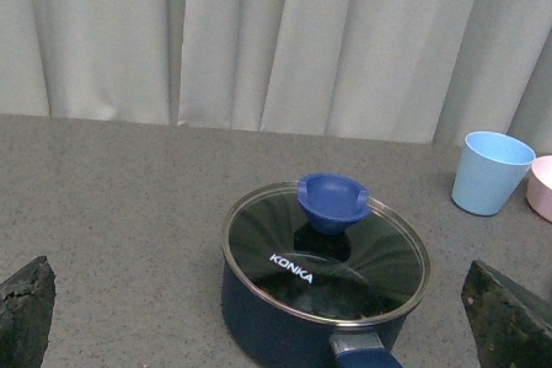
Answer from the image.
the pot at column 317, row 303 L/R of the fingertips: right
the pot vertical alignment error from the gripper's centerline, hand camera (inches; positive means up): -6.8
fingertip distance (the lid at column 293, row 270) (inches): 10.3
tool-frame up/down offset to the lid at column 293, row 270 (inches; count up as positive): -6.5
